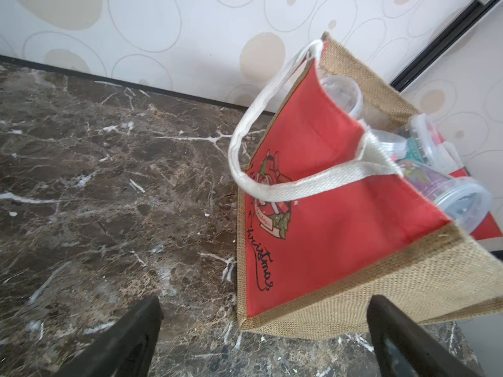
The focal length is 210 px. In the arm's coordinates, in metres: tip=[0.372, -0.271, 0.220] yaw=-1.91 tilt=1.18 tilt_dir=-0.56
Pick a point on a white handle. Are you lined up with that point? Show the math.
White handle: at (290, 190)
Spot straight below the gripper: (177, 340)
Offset right in the picture ~ 0.033 m
Offset up in the picture ~ 0.084 m
Picture right, in the arm's axes = (cos(yaw), sin(yaw)) = (cos(-1.91), sin(-1.91)) = (-0.333, -0.943)
Picture up, in the arm's axes = (-sin(yaw), cos(yaw)) = (0.943, -0.333)
Move = offset right * picture right + offset up * picture up = 0.033 * (-0.333, -0.943) + 0.084 * (0.943, -0.333) = (0.068, -0.059) m
Target = tip + move = (0.372, -0.271) + (0.068, -0.059) = (0.440, -0.330) m
Length of the move = sqrt(0.068**2 + (-0.059)**2) = 0.090 m
Lined up (within 0.02 m)? 0.090 >= 0.02, so no
